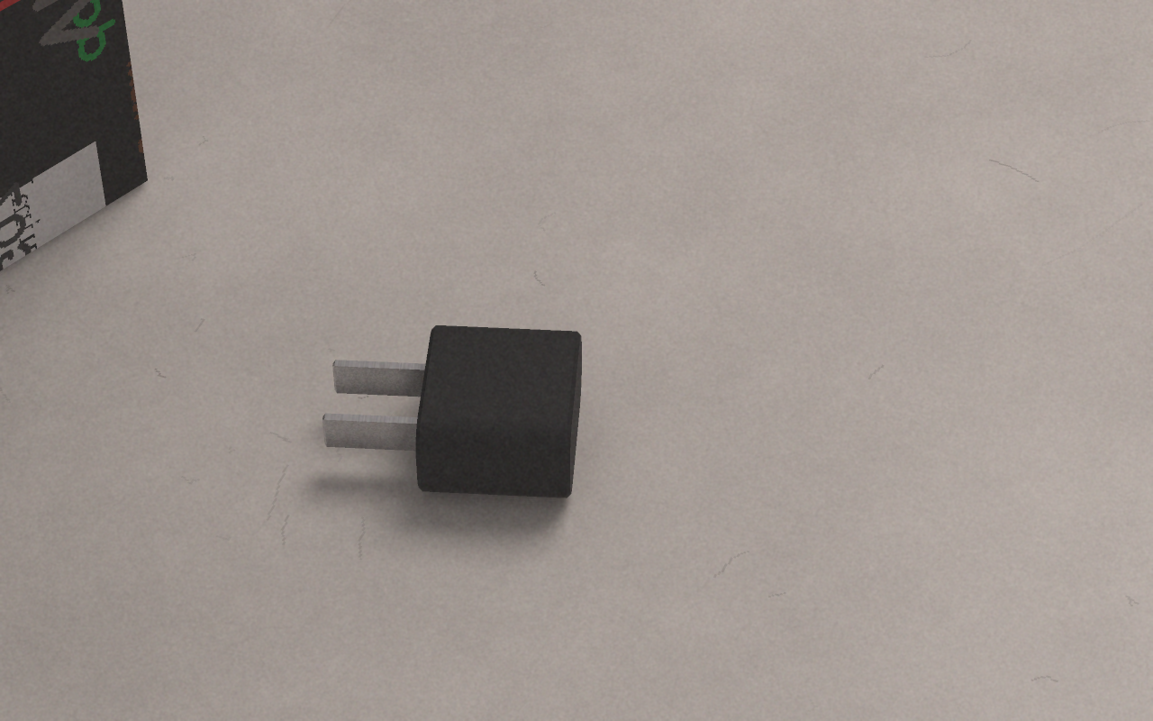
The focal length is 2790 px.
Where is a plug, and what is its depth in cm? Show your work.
Position in the image: (476, 410)
Endpoints: (447, 492), (455, 327)
Size in the image = √((455 − 447)² + (492 − 327)²) = 165 px
Real size ≈ 2.9 cm
Depth = focal length × real size ÷ size in the image = 2790 × 2.9 ÷ 165 = 49.0 cm
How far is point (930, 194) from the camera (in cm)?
51.2
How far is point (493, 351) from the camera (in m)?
0.459
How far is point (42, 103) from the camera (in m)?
0.484
